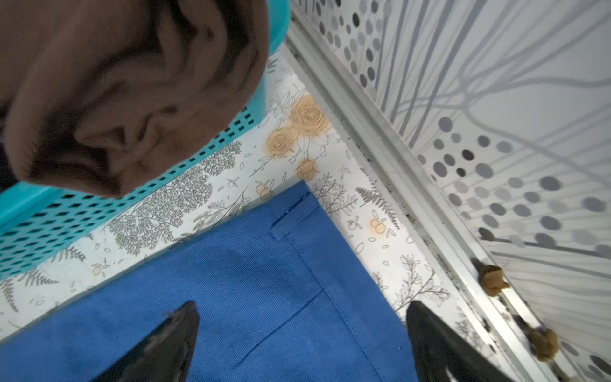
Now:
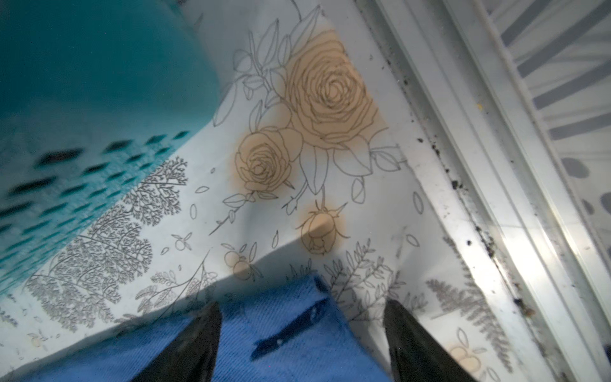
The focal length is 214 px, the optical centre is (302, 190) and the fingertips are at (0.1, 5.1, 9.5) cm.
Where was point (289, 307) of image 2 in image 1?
[292, 194]
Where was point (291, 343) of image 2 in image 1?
[292, 211]
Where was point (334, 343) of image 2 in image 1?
[314, 211]
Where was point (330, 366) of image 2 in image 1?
[312, 229]
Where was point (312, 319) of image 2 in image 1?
[303, 198]
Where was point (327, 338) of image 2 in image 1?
[311, 207]
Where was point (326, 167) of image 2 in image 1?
[308, 142]
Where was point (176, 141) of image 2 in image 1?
[239, 132]
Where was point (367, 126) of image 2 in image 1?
[325, 126]
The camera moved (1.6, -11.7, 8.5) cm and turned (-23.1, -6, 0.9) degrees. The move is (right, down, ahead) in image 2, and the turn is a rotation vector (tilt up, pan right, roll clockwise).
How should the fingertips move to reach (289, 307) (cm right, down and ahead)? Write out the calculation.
In image 1: (292, 194)
Lens distortion: small
With the camera's turn undone = (292, 194) rotated by (23.1, 6, -0.9) degrees = (314, 103)
Disparity in y = 103 - 307 = -204 px
Pixels from centre = 103 - 190 = -87 px
Depth = (focal length * move down - pixels from centre * move ahead) / disparity = (214 * (-11.7) - (-87) * 8.5) / (-204) = (-2503.8 - (-739.5)) / (-204) = -1764.3 / (-204) = 8.6 cm
Right of the camera ≈ -0.5 cm
Down from the camera ≈ 4.4 cm
Offset = (right, down, depth) - fingertips = (-0.5, 4.4, 8.6) - (0.1, 5.1, 9.5) = (-0.6, -0.7, -0.9) cm
Is that point where the fingertips would close? maybe
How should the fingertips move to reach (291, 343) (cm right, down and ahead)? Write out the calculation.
In image 1: (292, 211)
Lens distortion: small
With the camera's turn undone = (292, 211) rotated by (23.1, 6, -0.9) degrees = (314, 122)
Disparity in y = 122 - 343 = -221 px
Pixels from centre = 122 - 190 = -68 px
Depth = (focal length * move down - pixels from centre * move ahead) / disparity = (214 * (-11.7) - (-68) * 8.5) / (-221) = (-2503.8 - (-578)) / (-221) = -1925.8 / (-221) = 8.7 cm
Right of the camera ≈ -0.4 cm
Down from the camera ≈ 5.8 cm
Offset = (right, down, depth) - fingertips = (-0.4, 5.8, 8.7) - (0.1, 5.1, 9.5) = (-0.5, 0.7, -0.8) cm
Is that point where the fingertips would close? yes
